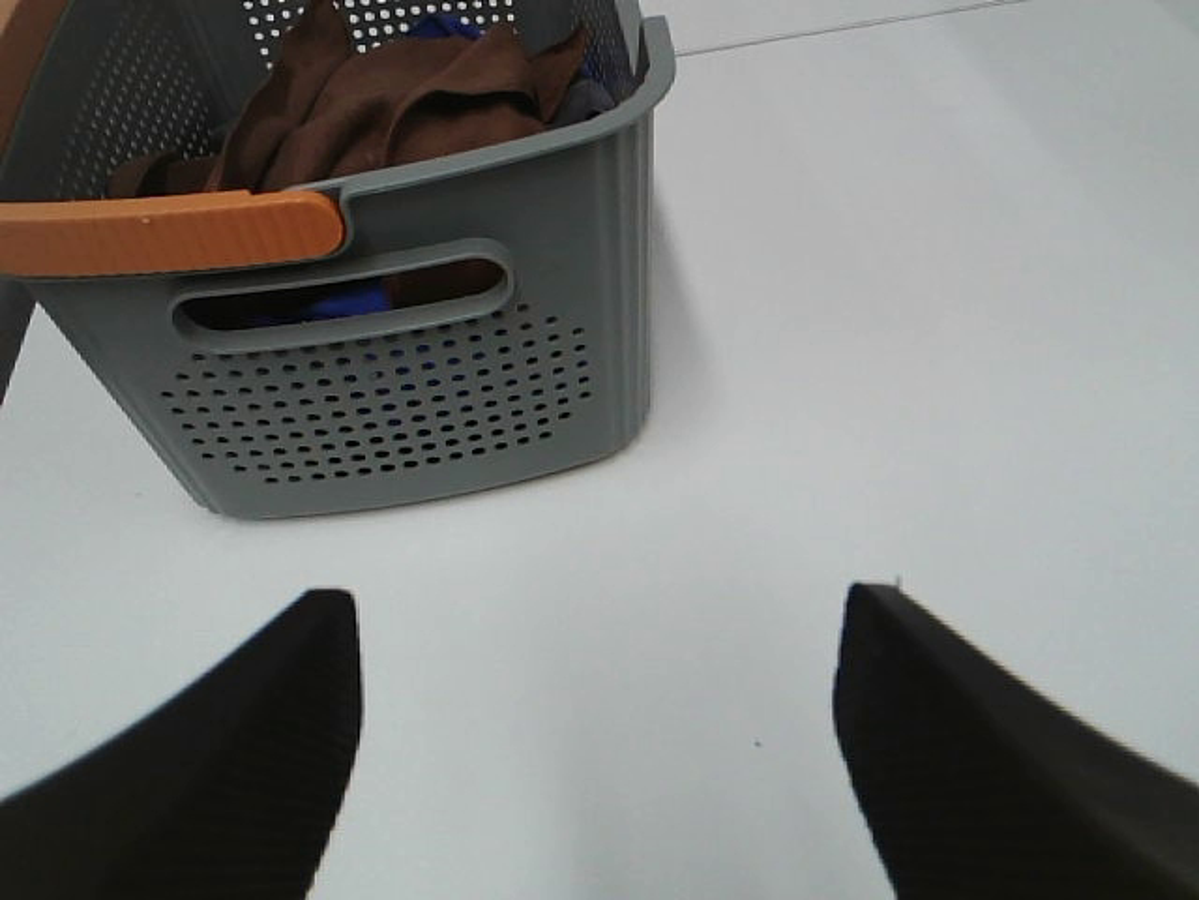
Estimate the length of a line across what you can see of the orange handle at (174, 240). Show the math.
Real size ≈ 2.5 cm
Opposite edges: (172, 196), (177, 273)
Size in the image = √((177 − 172)² + (273 − 196)²) = 77 px
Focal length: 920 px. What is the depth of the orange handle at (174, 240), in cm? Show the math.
Distance from the camera = focal length × real size / size in the image = 920 × 2.5 / 77 = 29.9 cm
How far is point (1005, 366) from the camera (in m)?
0.48
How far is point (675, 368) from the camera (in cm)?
49.5
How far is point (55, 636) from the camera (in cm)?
41.5
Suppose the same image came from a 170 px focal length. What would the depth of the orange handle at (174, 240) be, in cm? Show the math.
Distance from the camera = focal length × real size / size in the image = 170 × 2.5 / 77 = 5.5 cm
